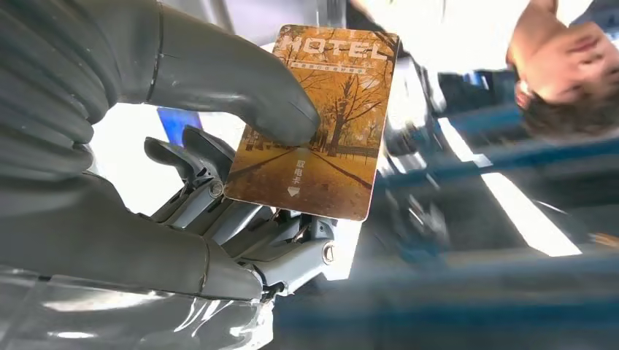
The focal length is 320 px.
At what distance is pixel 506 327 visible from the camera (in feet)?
6.317

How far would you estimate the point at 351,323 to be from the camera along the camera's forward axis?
2196mm

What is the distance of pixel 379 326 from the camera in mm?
2135

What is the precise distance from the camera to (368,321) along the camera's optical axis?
2161 millimetres

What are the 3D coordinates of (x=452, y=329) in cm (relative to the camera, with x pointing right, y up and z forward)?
(92.4, -97.2, 200.6)

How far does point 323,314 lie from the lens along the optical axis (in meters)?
2.272

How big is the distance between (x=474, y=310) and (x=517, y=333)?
0.262m

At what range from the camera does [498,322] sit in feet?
6.365

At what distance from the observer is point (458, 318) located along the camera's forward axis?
200.4cm

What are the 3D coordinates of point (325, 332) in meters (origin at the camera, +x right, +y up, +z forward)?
(0.124, -1.097, 2.241)

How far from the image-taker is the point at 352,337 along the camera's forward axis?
2178 millimetres
